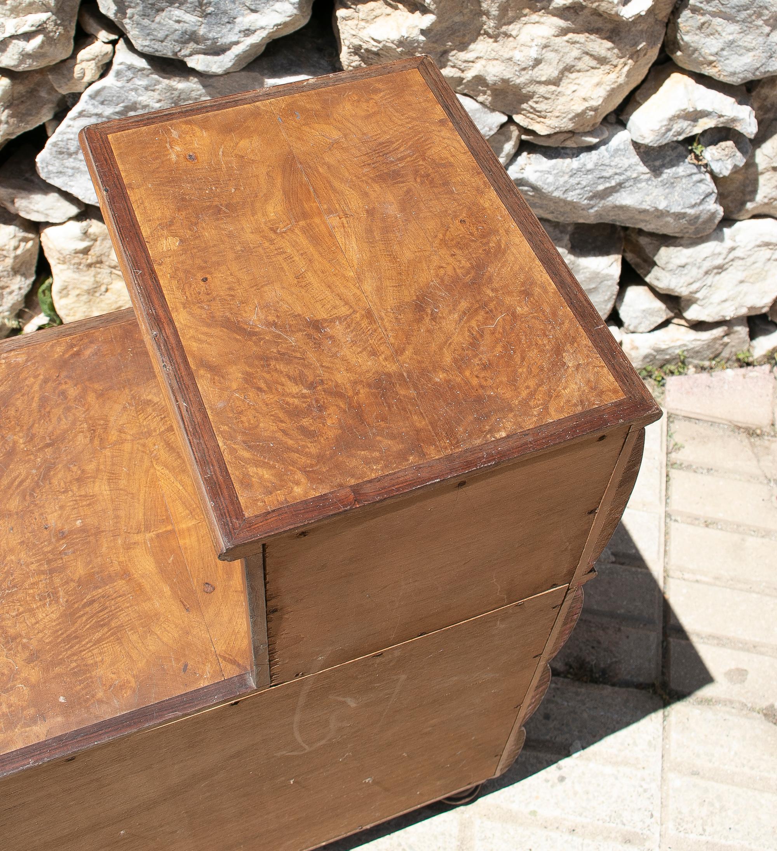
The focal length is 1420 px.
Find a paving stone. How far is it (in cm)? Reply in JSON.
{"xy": [724, 397], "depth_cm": 215.0}
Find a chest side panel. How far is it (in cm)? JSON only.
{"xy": [431, 557], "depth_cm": 130.3}
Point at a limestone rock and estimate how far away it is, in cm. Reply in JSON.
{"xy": [162, 92], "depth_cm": 183.3}
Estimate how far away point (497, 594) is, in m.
1.40
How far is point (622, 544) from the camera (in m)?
1.99
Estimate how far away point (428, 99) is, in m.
1.45
